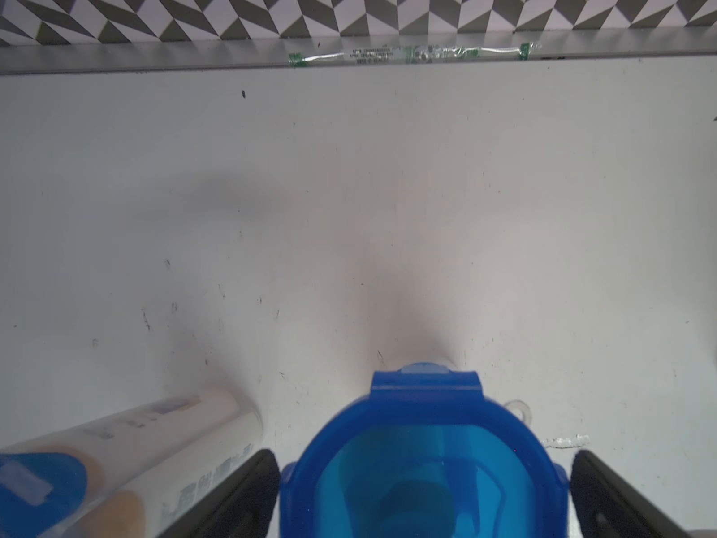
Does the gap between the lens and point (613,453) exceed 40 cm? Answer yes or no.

No

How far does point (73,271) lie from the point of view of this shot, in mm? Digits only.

279

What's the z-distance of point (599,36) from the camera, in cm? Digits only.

23.2

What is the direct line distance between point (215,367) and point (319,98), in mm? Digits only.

217

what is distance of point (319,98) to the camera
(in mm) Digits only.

264

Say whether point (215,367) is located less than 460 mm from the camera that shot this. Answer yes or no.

Yes

